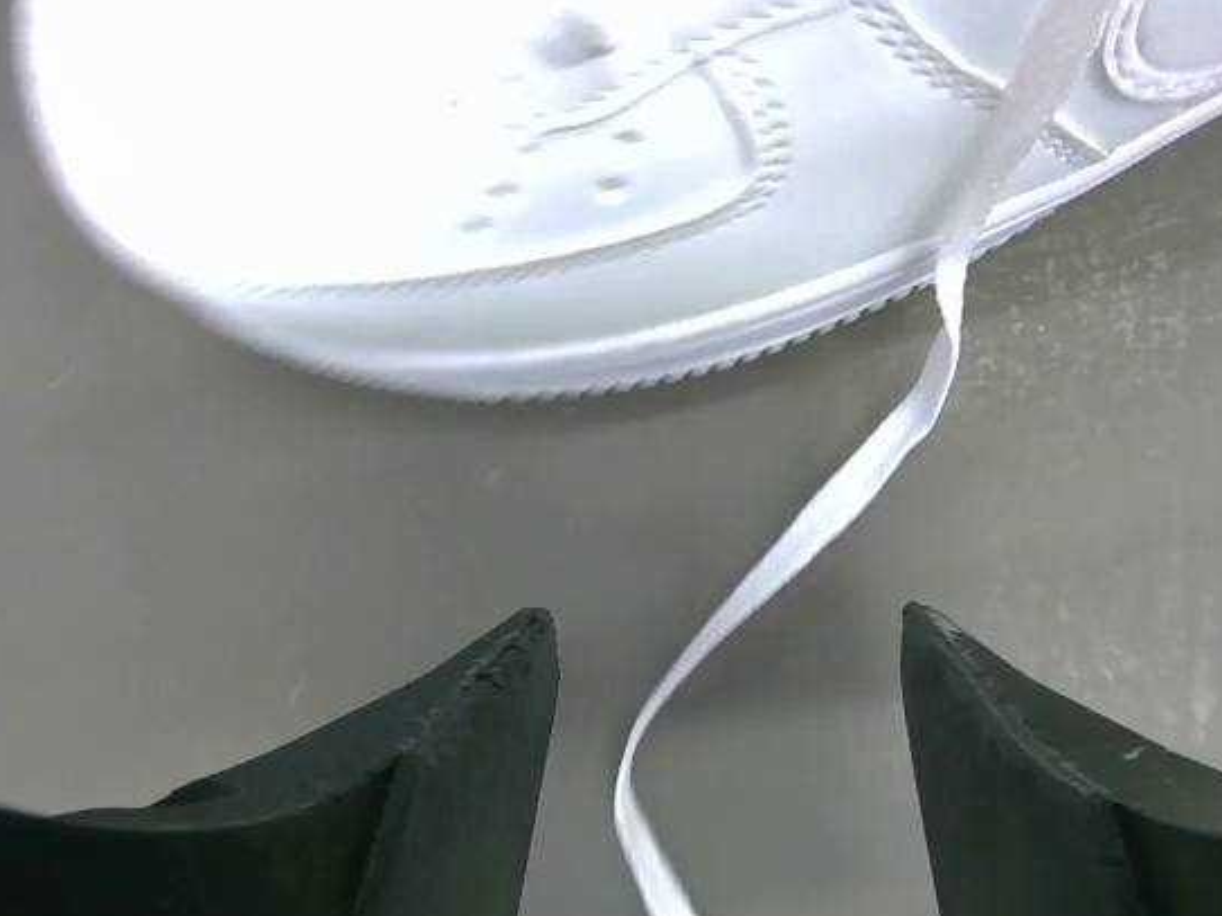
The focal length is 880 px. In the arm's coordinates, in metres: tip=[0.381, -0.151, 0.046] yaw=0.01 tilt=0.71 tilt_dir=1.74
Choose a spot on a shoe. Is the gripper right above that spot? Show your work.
Shoe: pixel (435, 185)
Where the gripper would land: (746, 593)
Gap right in the picture ~ -0.033 m
Gap up in the picture ~ 0.067 m
Picture right, in the arm's axes = (cos(yaw), sin(yaw)) = (cos(0.01), sin(0.01)) = (1.000, 0.010)
Picture up, in the arm's axes = (-sin(yaw), cos(yaw)) = (-0.010, 1.000)
Move = gap right * picture right + gap up * picture up = -0.033 * (1.000, 0.010) + 0.067 * (-0.010, 1.000) = (-0.034, 0.067) m
Target = tip + move = (0.381, -0.151) + (-0.034, 0.067) = (0.347, -0.084) m
Length of the move = sqrt((-0.034)**2 + 0.067**2) = 0.075 m
Lined up (within 0.02 m)? 0.075 >= 0.02, so no
